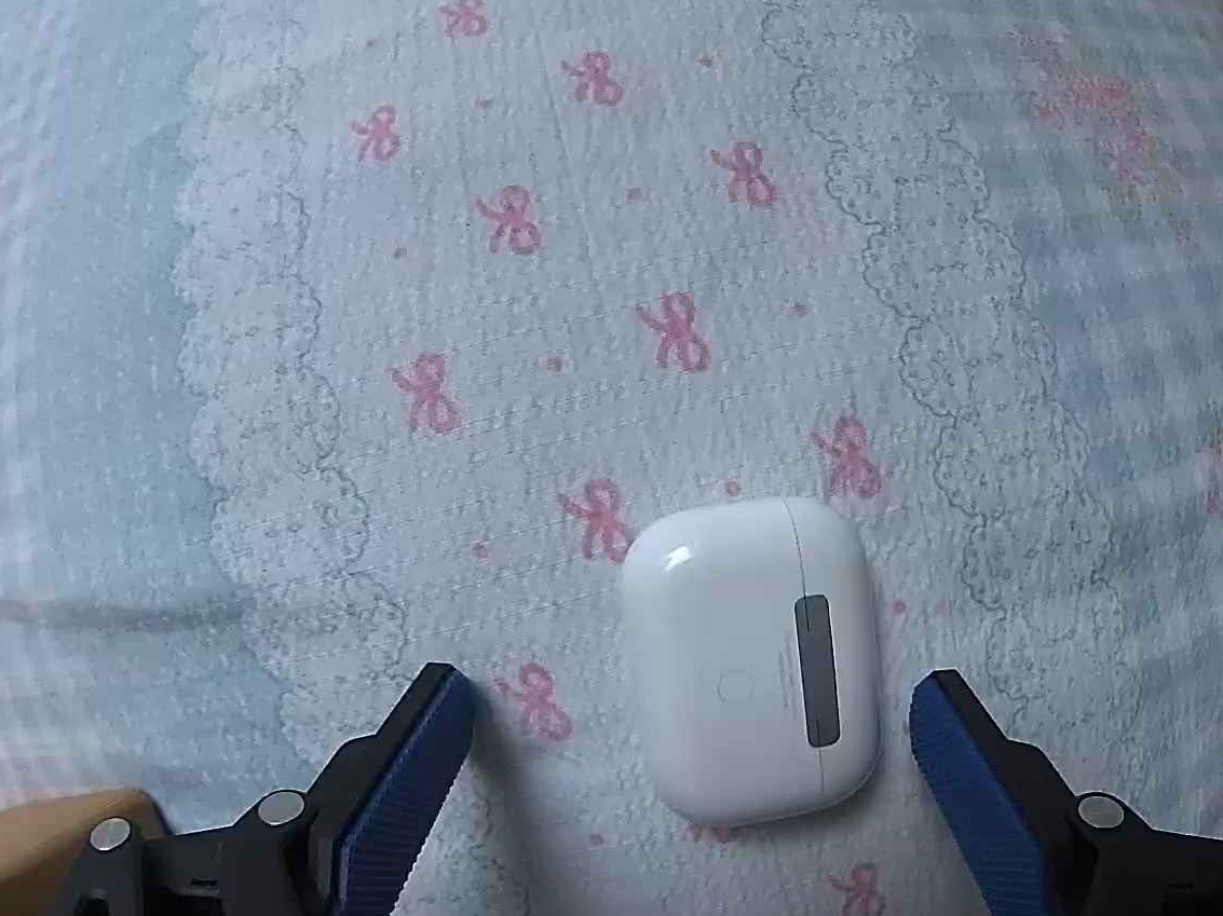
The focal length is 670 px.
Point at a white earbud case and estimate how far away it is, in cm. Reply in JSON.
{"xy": [749, 661], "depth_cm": 10.9}
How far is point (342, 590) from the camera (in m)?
0.116
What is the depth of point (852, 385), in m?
0.125
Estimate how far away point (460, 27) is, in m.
0.120
